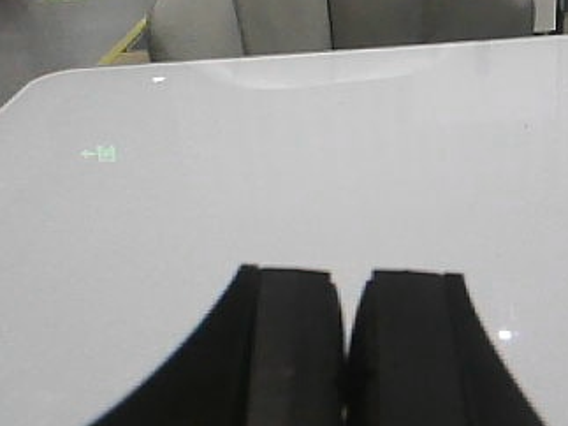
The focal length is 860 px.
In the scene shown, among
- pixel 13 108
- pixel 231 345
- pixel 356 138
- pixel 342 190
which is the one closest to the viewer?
pixel 231 345

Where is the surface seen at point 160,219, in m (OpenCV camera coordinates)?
(-0.081, 0.004, 0.584)

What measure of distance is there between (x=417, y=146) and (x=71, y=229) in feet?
0.834

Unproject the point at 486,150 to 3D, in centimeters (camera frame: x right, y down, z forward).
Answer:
(14.9, -4.6, 62.7)

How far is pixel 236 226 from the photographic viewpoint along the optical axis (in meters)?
0.564

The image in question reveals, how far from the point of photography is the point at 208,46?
1.064 metres

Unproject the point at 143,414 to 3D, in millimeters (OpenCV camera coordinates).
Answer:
(-13, 18, 82)

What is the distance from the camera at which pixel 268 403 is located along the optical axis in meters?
0.088

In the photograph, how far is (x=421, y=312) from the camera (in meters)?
0.102

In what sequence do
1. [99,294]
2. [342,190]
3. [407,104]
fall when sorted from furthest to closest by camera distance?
[407,104] > [342,190] > [99,294]

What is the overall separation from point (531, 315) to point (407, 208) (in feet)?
0.463

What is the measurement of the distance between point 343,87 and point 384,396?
0.719 metres

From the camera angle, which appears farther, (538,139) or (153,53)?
(153,53)

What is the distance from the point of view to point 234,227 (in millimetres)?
561

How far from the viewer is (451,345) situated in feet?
0.313

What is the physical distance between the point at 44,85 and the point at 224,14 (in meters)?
0.284

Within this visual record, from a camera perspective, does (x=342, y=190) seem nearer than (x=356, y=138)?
Yes

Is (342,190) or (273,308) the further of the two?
(342,190)

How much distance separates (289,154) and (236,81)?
19.9cm

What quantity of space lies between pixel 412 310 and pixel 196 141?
612 mm

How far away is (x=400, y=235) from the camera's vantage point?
52.7cm

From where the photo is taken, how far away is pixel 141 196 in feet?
2.041

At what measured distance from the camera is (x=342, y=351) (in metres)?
0.098
